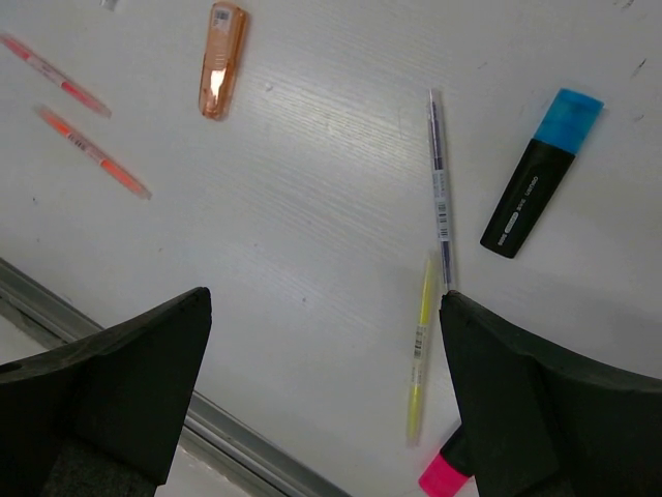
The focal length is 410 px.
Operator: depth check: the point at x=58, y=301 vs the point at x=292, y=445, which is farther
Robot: The point at x=58, y=301
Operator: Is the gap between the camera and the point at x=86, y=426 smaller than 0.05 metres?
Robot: Nope
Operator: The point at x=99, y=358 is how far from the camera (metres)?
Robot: Approx. 0.082 metres
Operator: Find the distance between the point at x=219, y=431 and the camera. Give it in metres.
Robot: Approx. 0.377 metres
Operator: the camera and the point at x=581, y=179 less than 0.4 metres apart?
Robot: Yep
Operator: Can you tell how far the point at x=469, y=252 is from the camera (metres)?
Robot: Approx. 0.278 metres
